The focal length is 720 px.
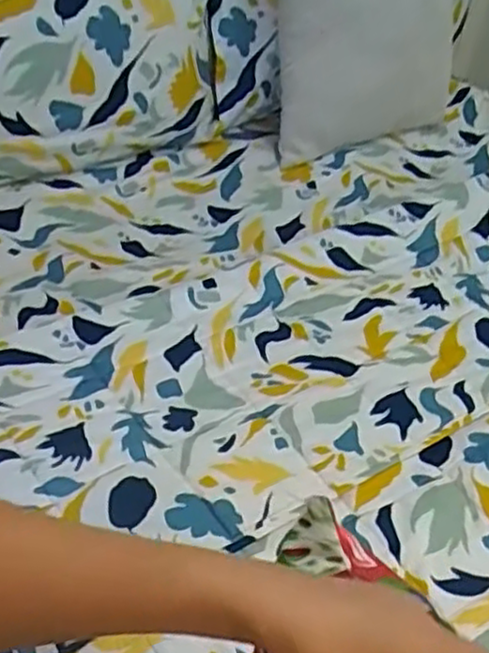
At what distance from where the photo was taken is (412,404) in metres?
0.94

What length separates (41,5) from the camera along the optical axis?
1.06 m

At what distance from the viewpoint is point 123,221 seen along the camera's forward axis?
3.942 ft

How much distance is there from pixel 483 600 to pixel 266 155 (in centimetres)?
87.5

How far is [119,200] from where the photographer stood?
124.1 cm

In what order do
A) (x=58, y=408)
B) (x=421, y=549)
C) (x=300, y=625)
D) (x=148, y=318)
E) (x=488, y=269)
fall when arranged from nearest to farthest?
(x=300, y=625)
(x=421, y=549)
(x=58, y=408)
(x=148, y=318)
(x=488, y=269)

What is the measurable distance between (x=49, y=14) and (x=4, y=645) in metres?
0.97

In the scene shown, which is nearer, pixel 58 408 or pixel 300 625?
pixel 300 625

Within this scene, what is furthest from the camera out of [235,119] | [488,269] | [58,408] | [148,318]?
[235,119]

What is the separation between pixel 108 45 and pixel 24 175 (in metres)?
0.25

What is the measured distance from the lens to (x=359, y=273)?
110.8 centimetres

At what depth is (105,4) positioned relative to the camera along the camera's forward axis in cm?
110.9

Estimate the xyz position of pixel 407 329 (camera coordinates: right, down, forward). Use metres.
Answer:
(0.232, 0.006, 1.038)

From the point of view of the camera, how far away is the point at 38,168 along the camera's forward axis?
1.22m

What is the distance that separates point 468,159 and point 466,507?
2.520 ft

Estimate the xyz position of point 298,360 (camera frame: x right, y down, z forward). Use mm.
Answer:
(74, 48, 982)

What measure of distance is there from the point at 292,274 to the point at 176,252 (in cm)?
18.8

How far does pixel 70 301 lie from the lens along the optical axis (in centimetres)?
104.6

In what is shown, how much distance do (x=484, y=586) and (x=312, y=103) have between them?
2.908 feet

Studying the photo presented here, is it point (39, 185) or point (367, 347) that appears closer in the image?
point (367, 347)

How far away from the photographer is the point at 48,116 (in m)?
1.17

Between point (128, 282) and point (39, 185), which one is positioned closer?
point (128, 282)

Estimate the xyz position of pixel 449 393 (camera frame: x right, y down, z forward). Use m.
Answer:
(0.270, 0.089, 0.953)
